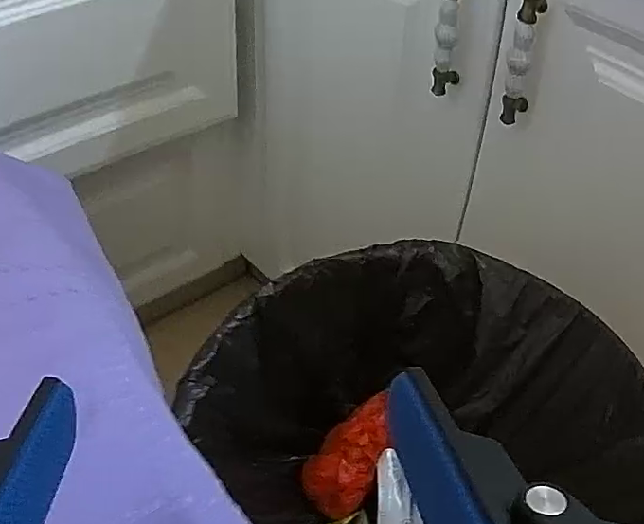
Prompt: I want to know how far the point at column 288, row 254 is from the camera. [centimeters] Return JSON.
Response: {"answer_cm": 89.5}

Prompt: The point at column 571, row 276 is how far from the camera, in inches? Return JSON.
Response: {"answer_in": 20.5}

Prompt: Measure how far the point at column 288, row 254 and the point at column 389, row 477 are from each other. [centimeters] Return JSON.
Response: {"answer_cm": 57.1}

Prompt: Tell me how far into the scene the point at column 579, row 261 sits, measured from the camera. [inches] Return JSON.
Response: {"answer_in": 20.0}

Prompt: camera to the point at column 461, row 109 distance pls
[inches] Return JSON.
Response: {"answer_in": 21.2}

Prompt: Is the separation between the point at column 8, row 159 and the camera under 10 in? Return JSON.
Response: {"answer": false}

